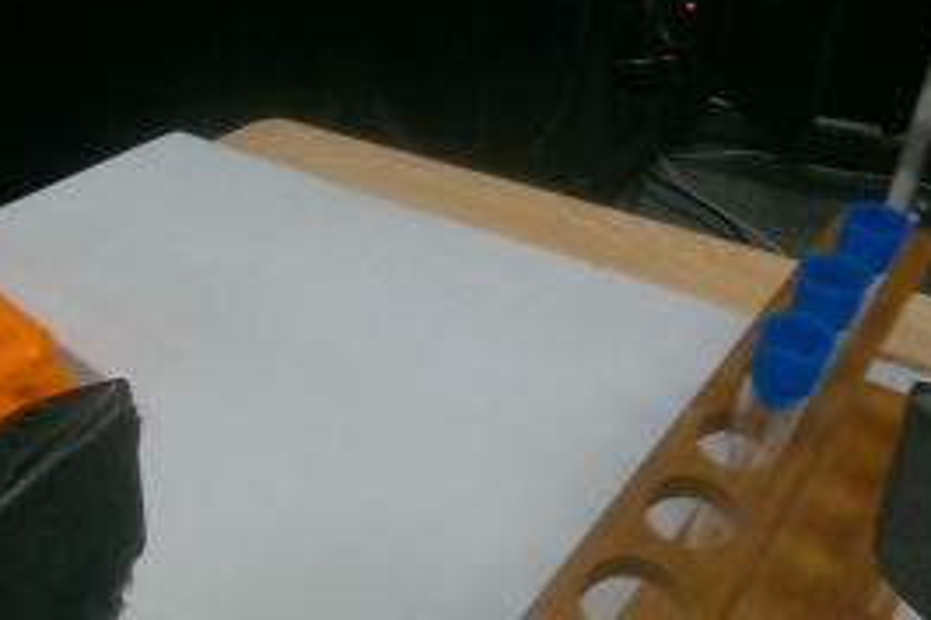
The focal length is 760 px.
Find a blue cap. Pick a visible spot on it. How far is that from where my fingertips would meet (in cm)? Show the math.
Where the fingertips would meet: pixel (489, 411), depth ≈ 11.2 cm
Blue cap: pixel (792, 341), depth ≈ 17.2 cm
Forward = object depth - fingertip depth = 17.2 - 11.2 = 6.0 cm
Right of the fingertips ≈ 7.4 cm
Down from the fingertips ≈ -1.2 cm
Distance = sqrt(forward^2 + right^2 + down^2) = sqrt(6.0^2 + 7.4^2 + (-1.2)^2) = 9.6 cm
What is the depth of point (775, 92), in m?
1.638
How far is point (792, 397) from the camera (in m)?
0.171
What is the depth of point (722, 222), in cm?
167.8
